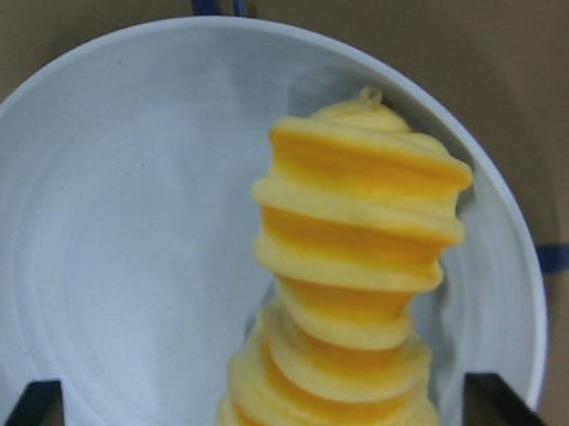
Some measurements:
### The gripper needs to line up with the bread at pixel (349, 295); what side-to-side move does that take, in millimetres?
Roughly 26 millimetres right for the bread at pixel (349, 295).

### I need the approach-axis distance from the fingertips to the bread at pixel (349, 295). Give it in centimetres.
2.2 centimetres more.

